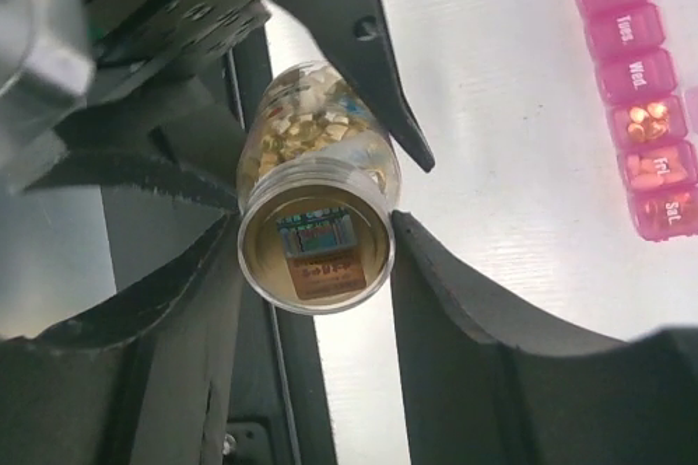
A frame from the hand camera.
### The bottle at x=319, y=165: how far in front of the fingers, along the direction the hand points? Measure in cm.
1.2 centimetres

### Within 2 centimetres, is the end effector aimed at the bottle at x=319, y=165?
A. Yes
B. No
A

